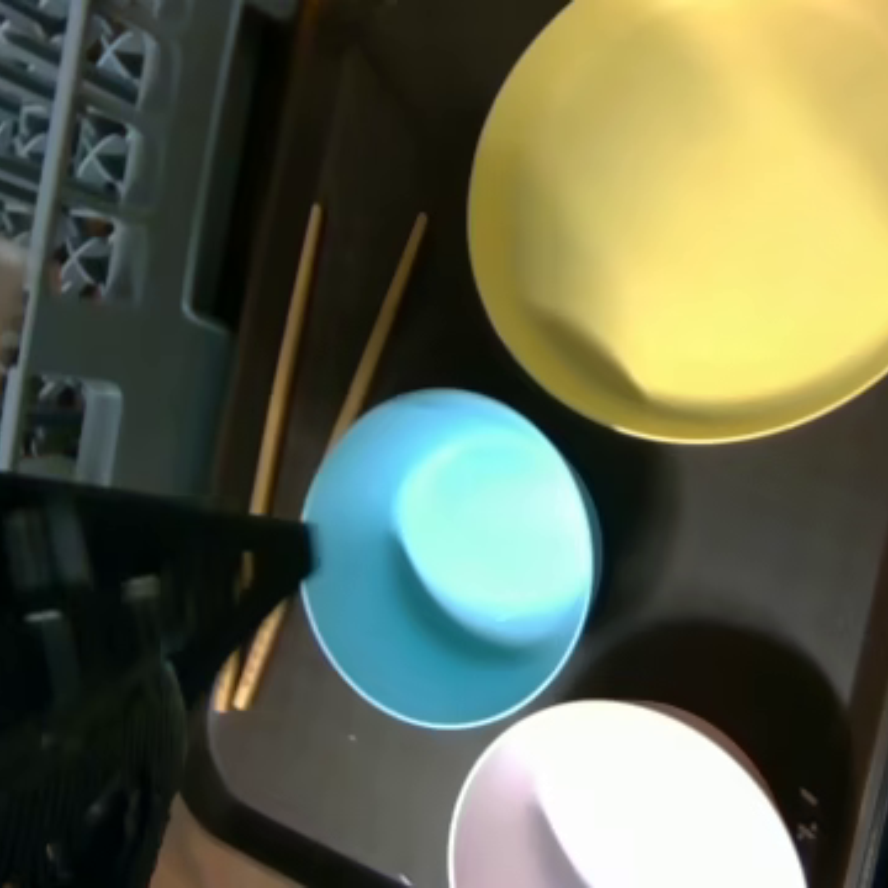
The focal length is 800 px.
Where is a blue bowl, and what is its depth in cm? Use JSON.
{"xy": [447, 514], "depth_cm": 33.4}
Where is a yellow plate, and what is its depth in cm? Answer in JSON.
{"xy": [733, 164], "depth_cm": 29.9}
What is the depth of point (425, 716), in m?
0.29
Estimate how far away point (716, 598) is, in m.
0.29
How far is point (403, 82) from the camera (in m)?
0.36
